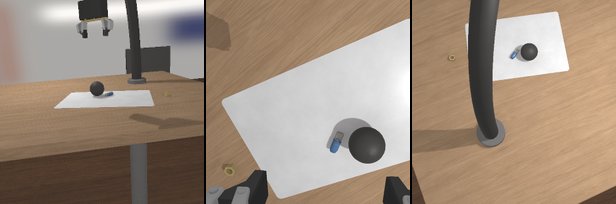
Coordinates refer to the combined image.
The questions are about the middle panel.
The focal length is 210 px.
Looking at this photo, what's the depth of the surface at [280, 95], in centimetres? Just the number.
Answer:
34.8
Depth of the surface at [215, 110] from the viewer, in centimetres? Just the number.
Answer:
37.1
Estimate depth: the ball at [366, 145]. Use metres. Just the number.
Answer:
0.299
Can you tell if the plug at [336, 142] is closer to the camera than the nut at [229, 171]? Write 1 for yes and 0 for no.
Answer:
1
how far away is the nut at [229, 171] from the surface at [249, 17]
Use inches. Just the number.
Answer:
11.2
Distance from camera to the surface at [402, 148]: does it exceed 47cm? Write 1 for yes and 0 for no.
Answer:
0
